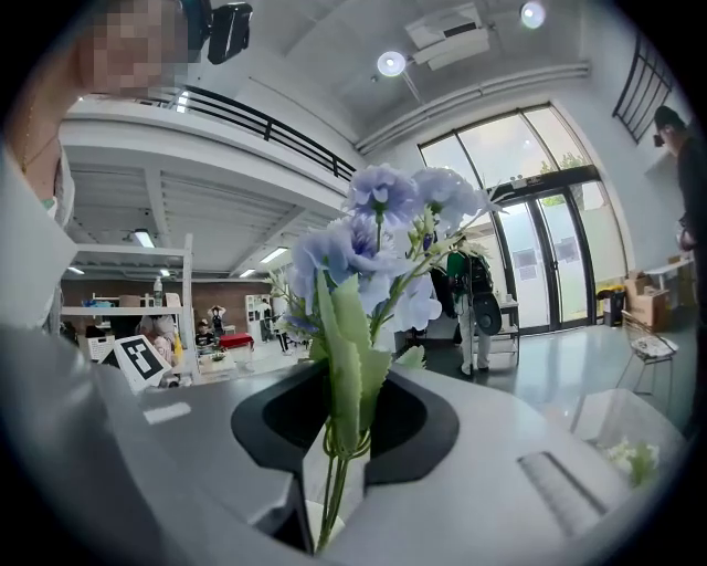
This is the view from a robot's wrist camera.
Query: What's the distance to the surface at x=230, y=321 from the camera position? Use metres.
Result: 5.029m.
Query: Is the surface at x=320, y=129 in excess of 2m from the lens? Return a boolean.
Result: True
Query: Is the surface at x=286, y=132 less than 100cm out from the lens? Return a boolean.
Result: False
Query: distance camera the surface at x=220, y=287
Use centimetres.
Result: 497.2cm.
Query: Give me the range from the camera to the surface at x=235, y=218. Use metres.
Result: 2.362m.
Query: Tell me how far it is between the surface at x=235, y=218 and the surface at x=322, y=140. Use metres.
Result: 2.207m.
